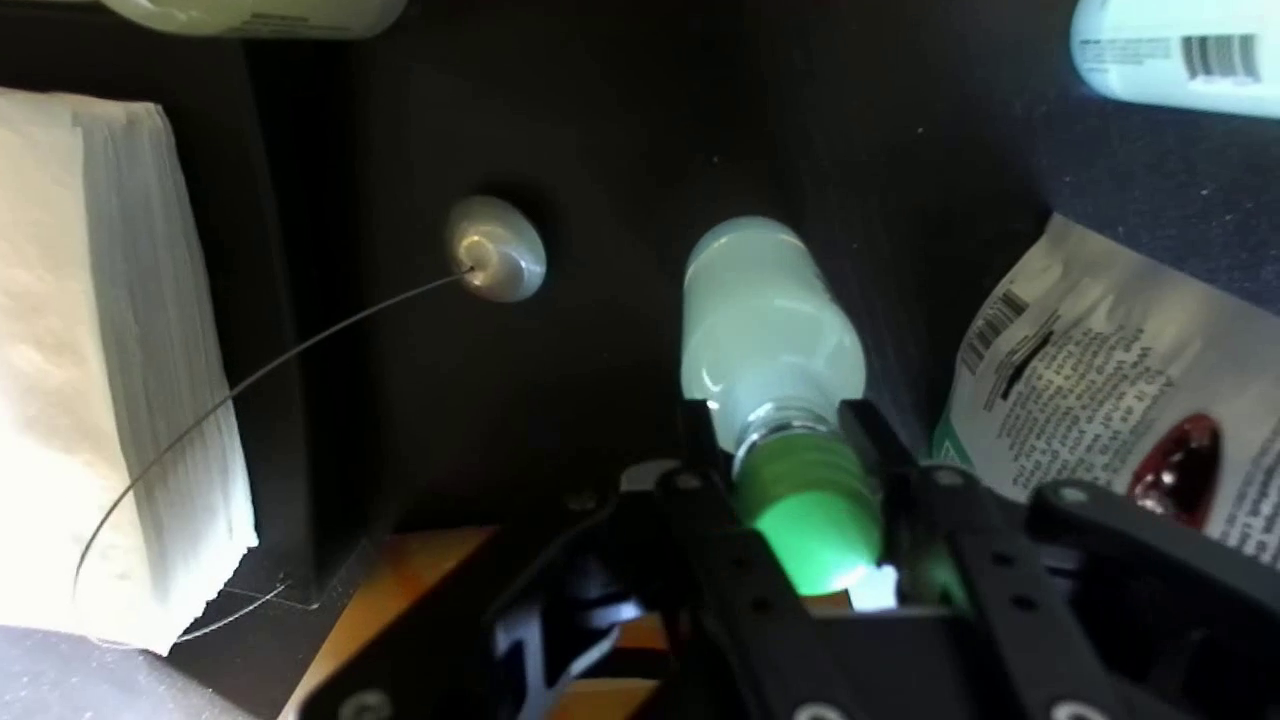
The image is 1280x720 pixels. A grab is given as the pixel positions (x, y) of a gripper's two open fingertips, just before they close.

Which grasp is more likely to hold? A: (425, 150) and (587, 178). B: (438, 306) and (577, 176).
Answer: B

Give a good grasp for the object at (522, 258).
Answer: [[441, 178], [563, 297]]

